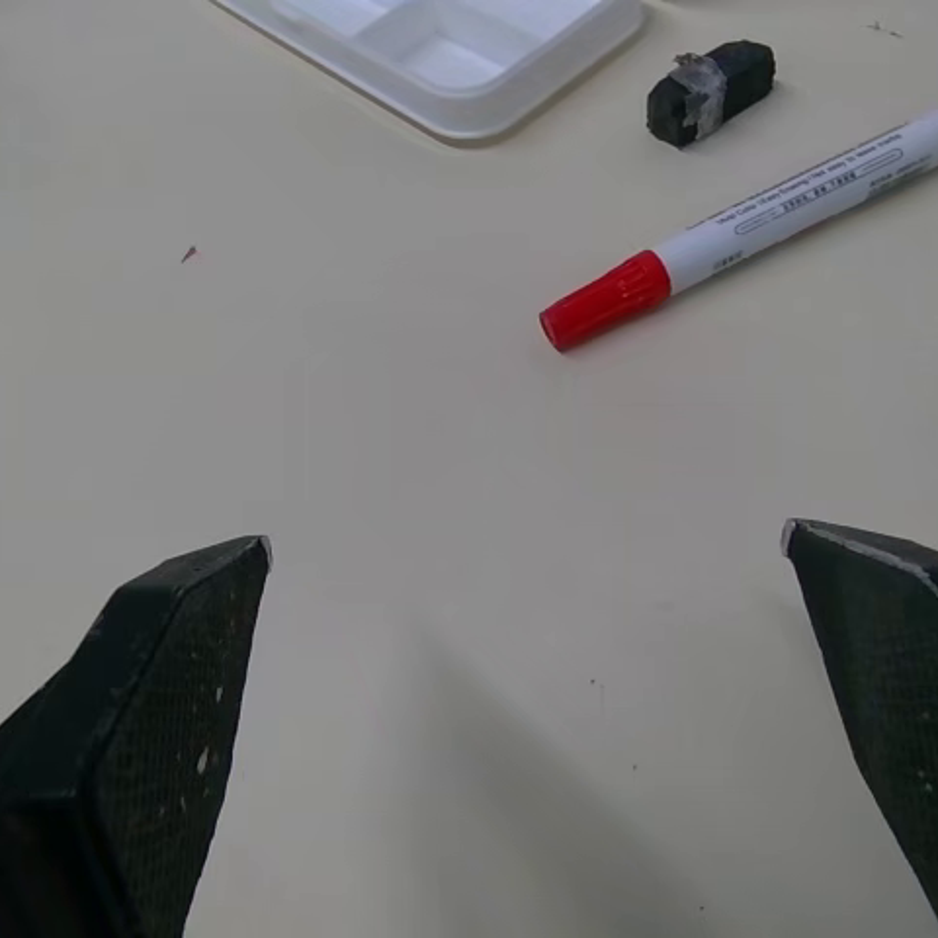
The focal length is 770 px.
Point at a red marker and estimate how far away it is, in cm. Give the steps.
Location: (761, 215)
Endpoints: (755, 194), (780, 243)
Size in the image = √((780 - 755)² + (243 - 194)²) = 55 px
Real size ≈ 1.5 cm
Distance from the camera = focal length · real size / size in the image = 770 · 1.5 / 55 = 21.0 cm
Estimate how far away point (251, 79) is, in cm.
28.4
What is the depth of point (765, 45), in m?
0.225
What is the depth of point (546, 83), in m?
0.252
